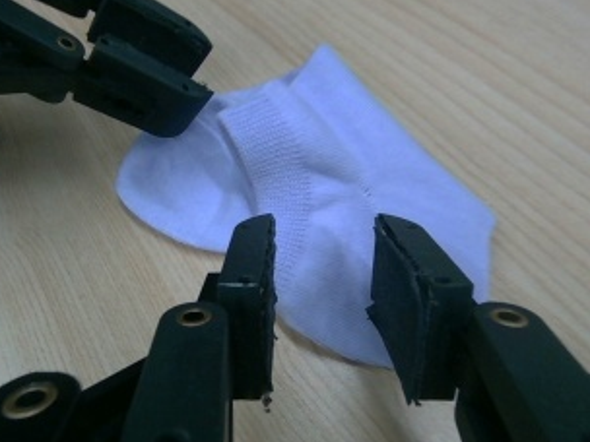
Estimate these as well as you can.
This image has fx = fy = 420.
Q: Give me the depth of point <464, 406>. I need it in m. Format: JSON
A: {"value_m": 0.070}
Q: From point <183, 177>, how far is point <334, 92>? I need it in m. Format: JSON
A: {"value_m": 0.062}
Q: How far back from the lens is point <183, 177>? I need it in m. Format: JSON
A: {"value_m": 0.153}
